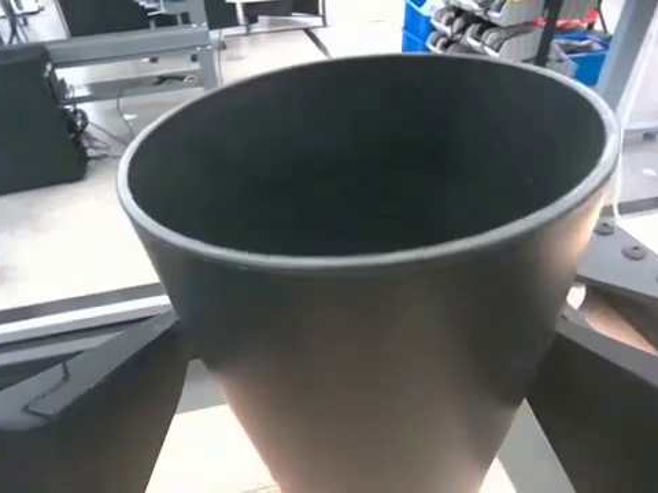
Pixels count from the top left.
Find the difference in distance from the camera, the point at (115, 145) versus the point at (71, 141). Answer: About 30.5 centimetres
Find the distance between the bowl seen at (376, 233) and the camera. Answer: About 13.3 centimetres
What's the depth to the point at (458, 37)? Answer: About 261.6 centimetres
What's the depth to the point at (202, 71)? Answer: About 237.1 centimetres
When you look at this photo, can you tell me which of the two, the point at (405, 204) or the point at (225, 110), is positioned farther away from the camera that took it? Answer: The point at (405, 204)
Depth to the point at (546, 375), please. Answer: About 9.4 centimetres
